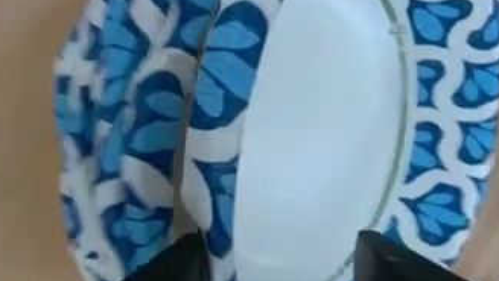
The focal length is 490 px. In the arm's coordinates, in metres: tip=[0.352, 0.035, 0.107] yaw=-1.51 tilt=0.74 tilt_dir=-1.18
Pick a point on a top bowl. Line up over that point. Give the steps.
Top bowl: at (327, 114)
Where the gripper would land: (67, 186)
Gap right in the picture ≈ 0.093 m
Gap up in the picture ≈ 0.027 m
Picture right, in the arm's axes = (cos(yaw), sin(yaw)) = (cos(-1.51), sin(-1.51)) = (0.061, -0.998)
Picture up, in the arm's axes = (-sin(yaw), cos(yaw)) = (0.998, 0.061)
Move = gap right × picture right + gap up × picture up = 0.093 × (0.061, -0.998) + 0.027 × (0.998, 0.061) = (0.033, -0.091) m
New position = tip + move = (0.352, 0.035) + (0.033, -0.091) = (0.385, -0.056) m
Length of the move = √(0.033² + (-0.091)²) = 0.097 m
Lined up already (within 0.02 m)? 0.097 ≥ 0.02, so no
